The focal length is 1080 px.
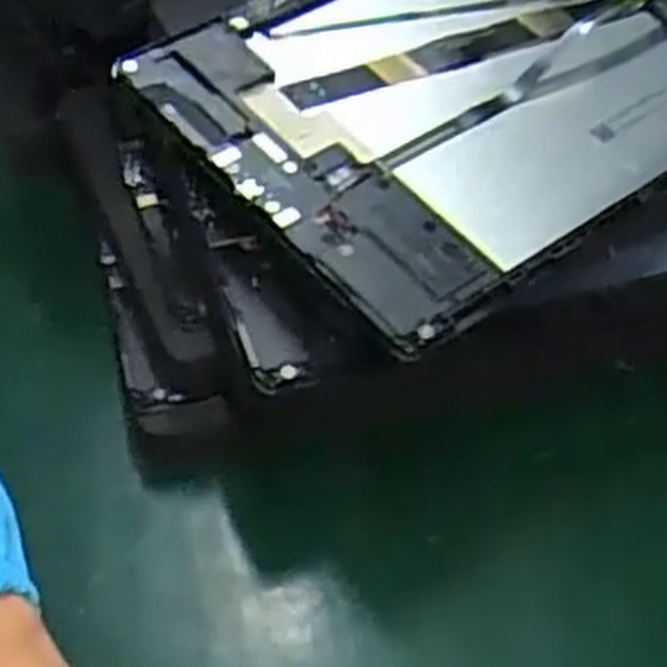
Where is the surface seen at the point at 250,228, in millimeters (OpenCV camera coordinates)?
(-27, -34, 355)

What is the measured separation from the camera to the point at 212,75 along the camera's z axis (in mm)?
367

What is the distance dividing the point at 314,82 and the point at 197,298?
3.31 inches

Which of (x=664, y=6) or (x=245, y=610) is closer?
(x=245, y=610)

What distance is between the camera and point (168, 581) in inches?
14.63

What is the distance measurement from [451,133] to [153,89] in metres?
0.10

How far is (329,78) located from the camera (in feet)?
1.24

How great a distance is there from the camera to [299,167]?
34.3 centimetres

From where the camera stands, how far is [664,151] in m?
0.37

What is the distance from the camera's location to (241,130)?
1.160 ft

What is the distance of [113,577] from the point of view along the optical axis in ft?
1.23

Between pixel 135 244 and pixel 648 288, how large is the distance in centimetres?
19.0

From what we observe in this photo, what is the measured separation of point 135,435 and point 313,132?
4.96 inches

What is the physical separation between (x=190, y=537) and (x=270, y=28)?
18.4 centimetres

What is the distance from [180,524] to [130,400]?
0.162 feet

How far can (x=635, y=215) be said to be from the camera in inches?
14.31

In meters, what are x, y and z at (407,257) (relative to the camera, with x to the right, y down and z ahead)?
(0.022, -0.022, 0.326)

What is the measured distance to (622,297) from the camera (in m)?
0.38

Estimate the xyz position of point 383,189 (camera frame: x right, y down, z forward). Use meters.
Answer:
(0.015, -0.045, 0.345)

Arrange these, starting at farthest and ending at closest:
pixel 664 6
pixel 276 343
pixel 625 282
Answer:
pixel 664 6
pixel 625 282
pixel 276 343

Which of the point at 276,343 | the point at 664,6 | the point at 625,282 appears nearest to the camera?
the point at 276,343

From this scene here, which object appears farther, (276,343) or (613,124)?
(613,124)

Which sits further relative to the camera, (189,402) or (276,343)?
(189,402)
